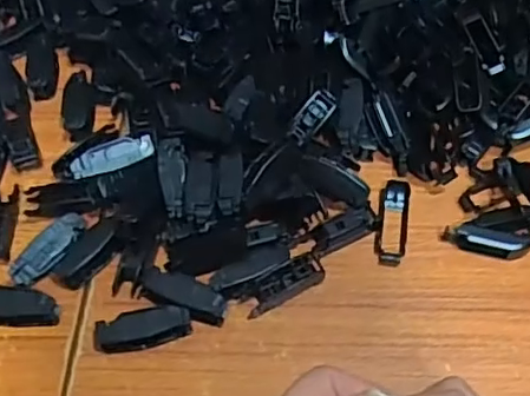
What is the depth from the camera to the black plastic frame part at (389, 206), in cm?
43.0
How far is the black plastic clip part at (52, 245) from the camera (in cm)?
39.2
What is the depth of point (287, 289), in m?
0.39
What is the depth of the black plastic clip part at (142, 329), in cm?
37.2
